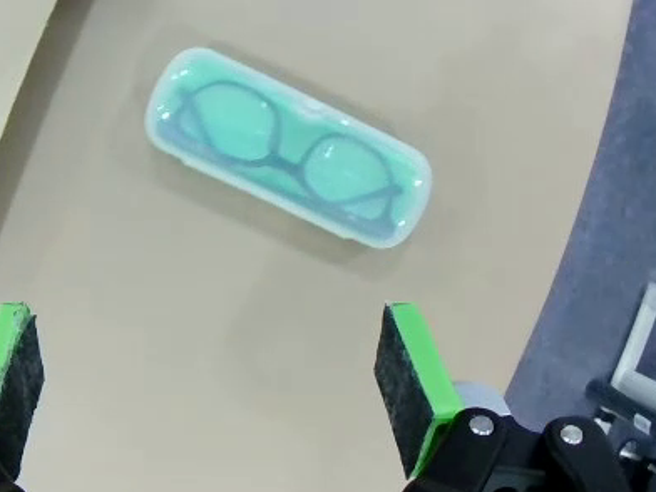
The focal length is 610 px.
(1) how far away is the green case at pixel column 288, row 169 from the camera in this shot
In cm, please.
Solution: Maybe 32.8 centimeters.
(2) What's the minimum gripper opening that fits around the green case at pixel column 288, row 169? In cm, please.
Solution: roughly 6.2 centimeters
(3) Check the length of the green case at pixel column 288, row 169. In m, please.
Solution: Looks like 0.162 meters.
